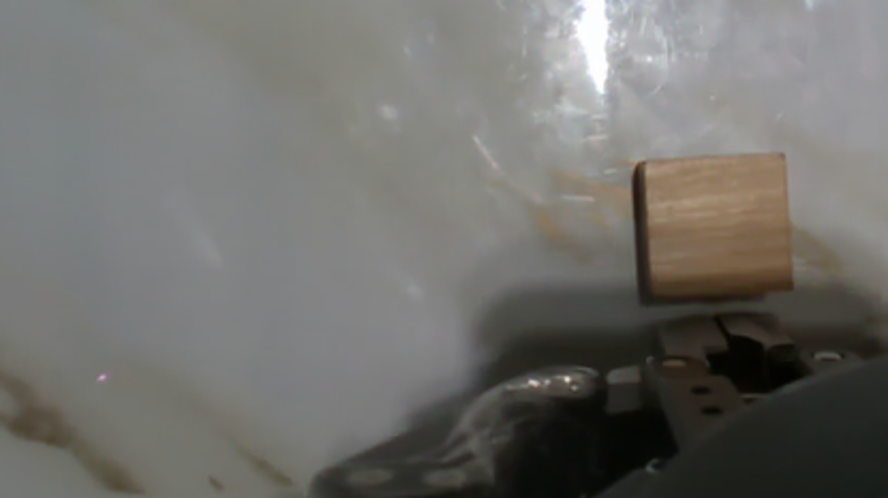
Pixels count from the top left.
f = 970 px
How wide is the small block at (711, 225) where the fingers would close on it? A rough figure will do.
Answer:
The true width of the small block at (711, 225) is 3 cm.
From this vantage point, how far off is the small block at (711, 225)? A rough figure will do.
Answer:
In camera coordinates, the small block at (711, 225) has a depth of 21 cm.
